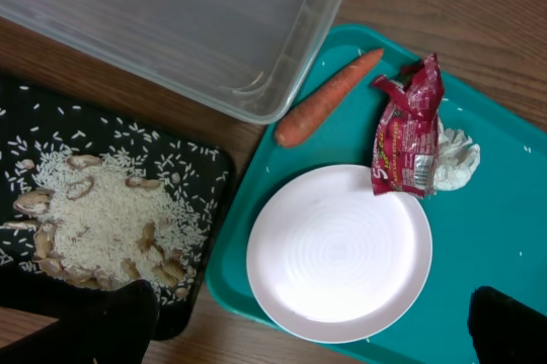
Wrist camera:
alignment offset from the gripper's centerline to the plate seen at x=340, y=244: Right by 2.8 cm, then down by 13.2 cm.
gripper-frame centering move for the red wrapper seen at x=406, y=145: Right by 8.6 cm, then down by 3.1 cm.
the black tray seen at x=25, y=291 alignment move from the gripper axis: Left by 26.1 cm, then down by 14.7 cm.
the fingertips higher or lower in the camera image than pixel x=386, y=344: Higher.
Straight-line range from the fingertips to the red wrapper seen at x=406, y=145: 23.8 cm.
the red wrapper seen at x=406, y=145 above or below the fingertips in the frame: Above.
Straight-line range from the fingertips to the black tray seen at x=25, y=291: 33.6 cm.
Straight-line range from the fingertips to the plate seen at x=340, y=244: 24.4 cm.
